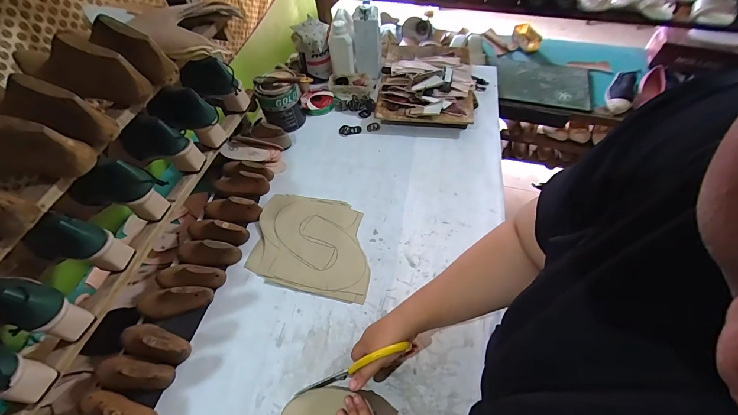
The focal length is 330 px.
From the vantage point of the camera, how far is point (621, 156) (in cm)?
27.8

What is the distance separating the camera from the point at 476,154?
84.8 centimetres

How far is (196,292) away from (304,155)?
0.414 metres

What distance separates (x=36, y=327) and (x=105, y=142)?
0.923ft

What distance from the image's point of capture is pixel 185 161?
686 mm

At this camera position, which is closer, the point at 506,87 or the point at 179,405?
the point at 179,405

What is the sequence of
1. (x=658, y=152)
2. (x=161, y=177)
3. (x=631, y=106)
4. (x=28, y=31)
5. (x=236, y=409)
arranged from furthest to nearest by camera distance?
(x=631, y=106), (x=161, y=177), (x=28, y=31), (x=236, y=409), (x=658, y=152)

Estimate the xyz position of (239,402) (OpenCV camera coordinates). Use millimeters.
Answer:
(-218, 327, 554)

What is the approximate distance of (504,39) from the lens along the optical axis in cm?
132.5

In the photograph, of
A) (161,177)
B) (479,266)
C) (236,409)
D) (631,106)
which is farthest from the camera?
(631,106)

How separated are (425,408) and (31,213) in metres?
0.609

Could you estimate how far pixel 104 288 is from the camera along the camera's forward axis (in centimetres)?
57.1

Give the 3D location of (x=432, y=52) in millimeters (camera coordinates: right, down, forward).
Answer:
(205, -500, 1064)

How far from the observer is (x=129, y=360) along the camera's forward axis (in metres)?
0.567

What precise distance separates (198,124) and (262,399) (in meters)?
0.549

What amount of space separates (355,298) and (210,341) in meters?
0.277

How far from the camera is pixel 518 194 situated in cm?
158.4

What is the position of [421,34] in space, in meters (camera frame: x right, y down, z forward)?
(0.223, -0.738, 1.411)

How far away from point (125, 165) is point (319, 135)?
18.13 inches

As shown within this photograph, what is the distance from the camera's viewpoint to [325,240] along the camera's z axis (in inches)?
27.88

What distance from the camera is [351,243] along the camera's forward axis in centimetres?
70.8

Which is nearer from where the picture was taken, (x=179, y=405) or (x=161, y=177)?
(x=179, y=405)

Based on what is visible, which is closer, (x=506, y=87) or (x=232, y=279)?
(x=232, y=279)
